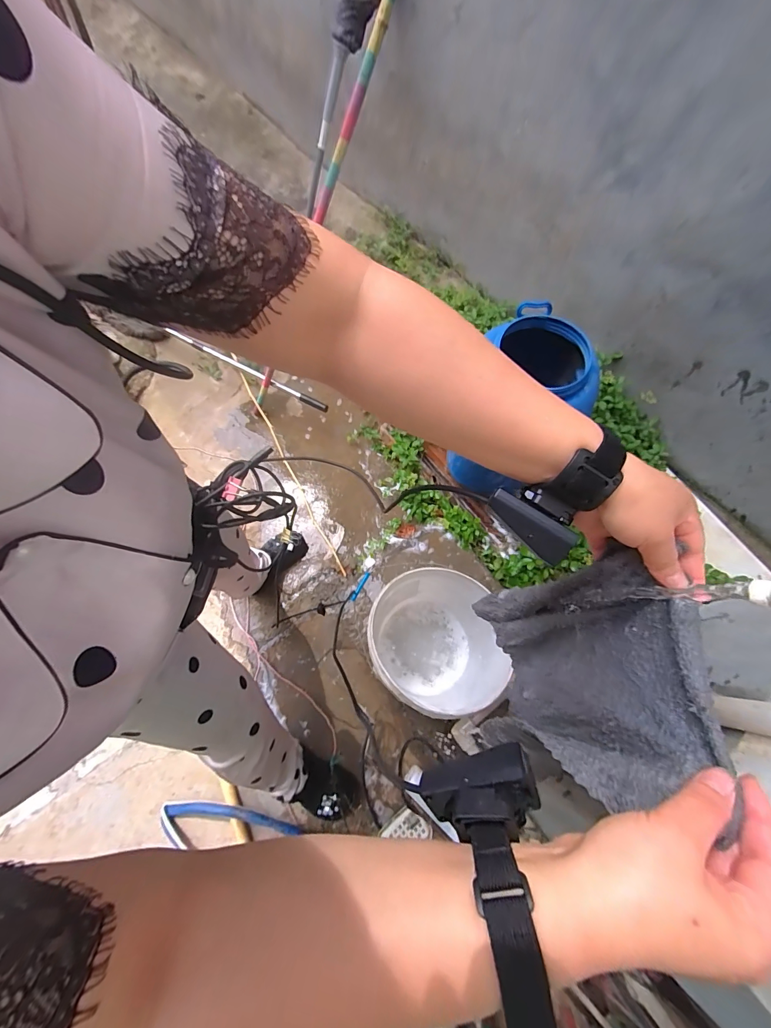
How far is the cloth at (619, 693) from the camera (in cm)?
39.1
